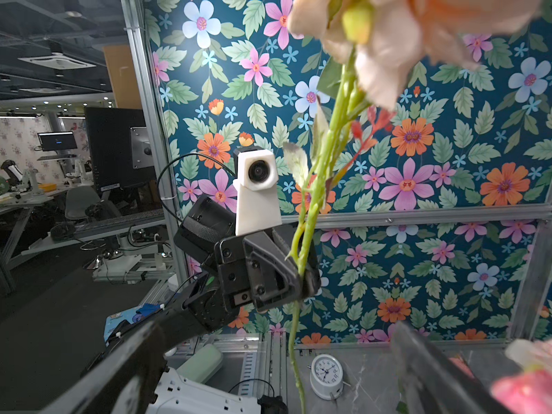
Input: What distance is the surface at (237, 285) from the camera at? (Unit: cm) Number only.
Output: 22.2
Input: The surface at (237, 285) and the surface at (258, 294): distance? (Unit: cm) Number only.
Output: 3.3
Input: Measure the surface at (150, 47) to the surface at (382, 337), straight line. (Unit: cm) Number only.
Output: 102.2
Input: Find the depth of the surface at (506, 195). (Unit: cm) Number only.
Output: 63.0
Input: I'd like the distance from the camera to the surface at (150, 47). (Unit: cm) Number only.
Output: 51.8
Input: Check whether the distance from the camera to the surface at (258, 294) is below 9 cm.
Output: No
